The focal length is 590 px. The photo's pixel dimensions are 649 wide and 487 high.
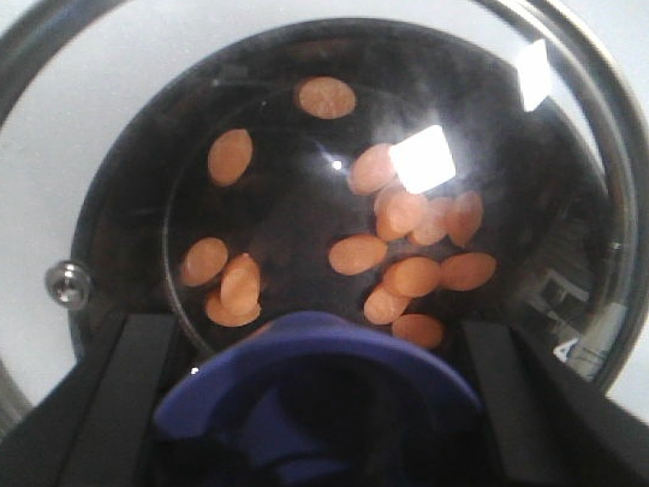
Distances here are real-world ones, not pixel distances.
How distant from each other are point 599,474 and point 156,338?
2.72 inches

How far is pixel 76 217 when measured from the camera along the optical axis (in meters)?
0.264

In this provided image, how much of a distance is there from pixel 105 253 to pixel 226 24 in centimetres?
11.0

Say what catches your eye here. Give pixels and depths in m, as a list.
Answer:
- ham (414, 278): 0.269 m

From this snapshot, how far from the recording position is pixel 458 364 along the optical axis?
107mm

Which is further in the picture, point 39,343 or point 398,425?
point 39,343

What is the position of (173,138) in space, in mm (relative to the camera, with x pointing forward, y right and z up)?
(237, -61, 42)

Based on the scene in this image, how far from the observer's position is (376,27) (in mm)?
230

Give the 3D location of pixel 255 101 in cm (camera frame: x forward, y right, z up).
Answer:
(25.1, -3.0, 6.1)

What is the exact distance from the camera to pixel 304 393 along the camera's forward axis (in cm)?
9.7

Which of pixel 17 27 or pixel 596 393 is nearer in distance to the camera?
pixel 596 393

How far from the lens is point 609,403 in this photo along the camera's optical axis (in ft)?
0.277

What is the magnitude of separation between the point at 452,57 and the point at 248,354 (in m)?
0.177

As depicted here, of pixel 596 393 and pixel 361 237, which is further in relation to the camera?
pixel 361 237

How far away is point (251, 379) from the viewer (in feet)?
0.306

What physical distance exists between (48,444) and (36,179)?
212mm

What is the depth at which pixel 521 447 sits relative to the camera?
8.5 cm

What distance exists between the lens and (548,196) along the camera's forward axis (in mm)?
228
